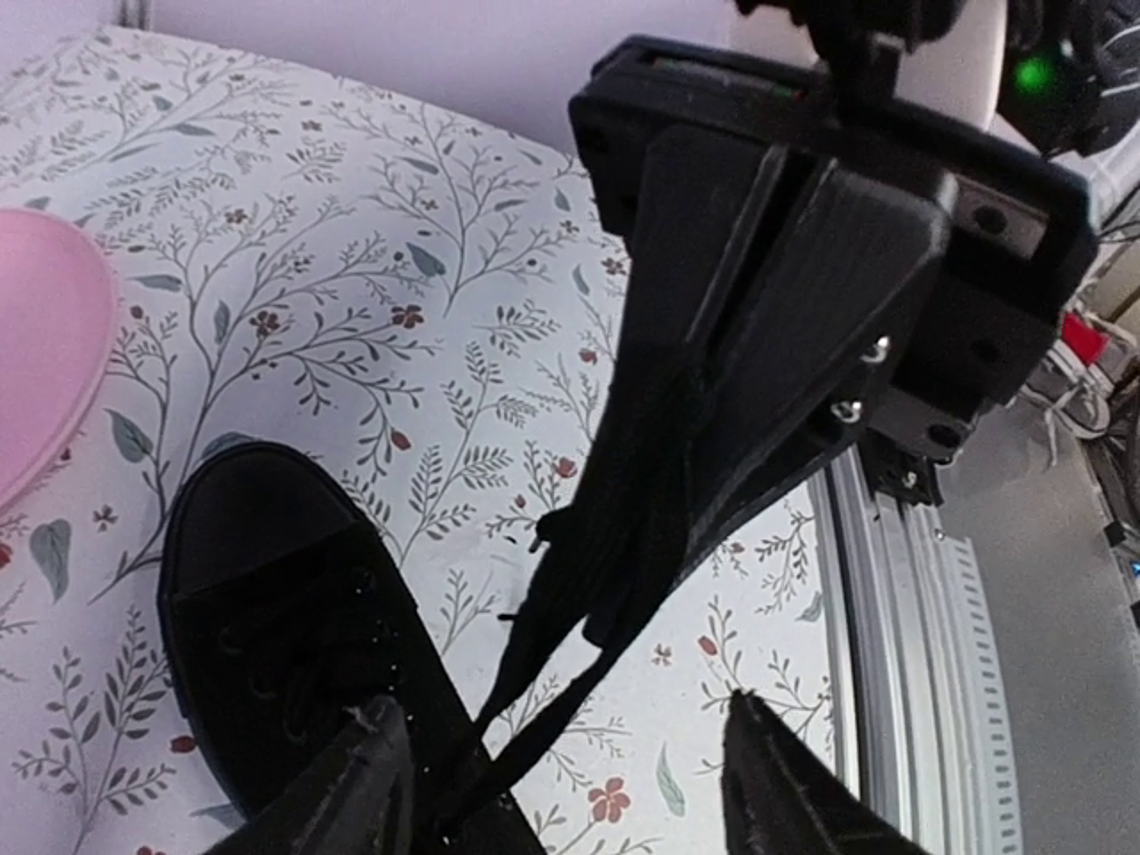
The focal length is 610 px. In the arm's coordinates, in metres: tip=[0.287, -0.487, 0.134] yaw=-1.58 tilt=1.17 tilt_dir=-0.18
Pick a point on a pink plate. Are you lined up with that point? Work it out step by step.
Pink plate: at (57, 284)
Spot straight below the gripper: (458, 773)
Offset right in the image ≈ -0.225 m
Offset up in the image ≈ 0.174 m
Image right, in the arm's axes = (cos(yaw), sin(yaw)) = (cos(-1.58), sin(-1.58)) = (-0.009, -1.000)
Image up, in the arm's axes = (-sin(yaw), cos(yaw)) = (1.000, -0.009)
Move = offset right × image right + offset up × image up = -0.225 × (-0.009, -1.000) + 0.174 × (1.000, -0.009) = (0.176, 0.223) m
New position = tip + move = (0.287, -0.487) + (0.176, 0.223) = (0.463, -0.264) m
Length of the move = √(0.176² + 0.223²) = 0.284 m
Lined up (within 0.02 m)? 0.284 ≥ 0.02, so no
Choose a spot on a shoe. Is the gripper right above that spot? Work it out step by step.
Shoe: at (291, 622)
Spot straight below the gripper: (458, 773)
Offset right in the image ≈ -0.054 m
Offset up in the image ≈ 0.037 m
Image right, in the arm's axes = (cos(yaw), sin(yaw)) = (cos(-1.58), sin(-1.58)) = (-0.009, -1.000)
Image up, in the arm's axes = (-sin(yaw), cos(yaw)) = (1.000, -0.009)
Move = offset right × image right + offset up × image up = -0.054 × (-0.009, -1.000) + 0.037 × (1.000, -0.009) = (0.037, 0.054) m
New position = tip + move = (0.287, -0.487) + (0.037, 0.054) = (0.324, -0.433) m
Length of the move = √(0.037² + 0.054²) = 0.065 m
Lined up (within 0.02 m)? 0.065 ≥ 0.02, so no
